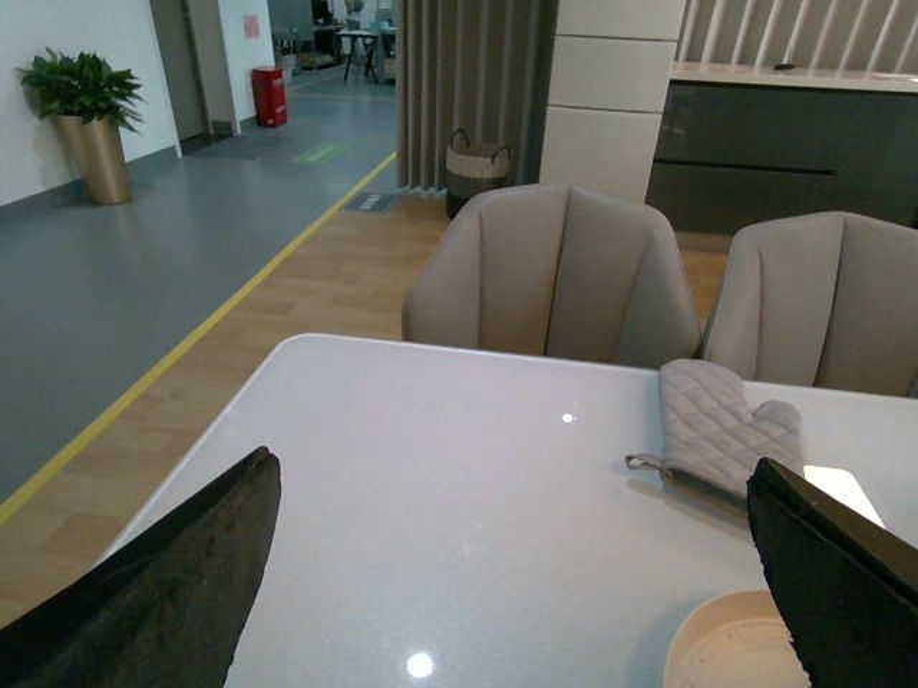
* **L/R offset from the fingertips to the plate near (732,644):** right: 19.8cm
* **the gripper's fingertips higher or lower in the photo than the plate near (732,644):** higher
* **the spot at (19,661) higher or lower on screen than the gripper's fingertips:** lower
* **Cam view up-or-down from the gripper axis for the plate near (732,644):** down
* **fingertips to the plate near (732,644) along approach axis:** 18.2cm
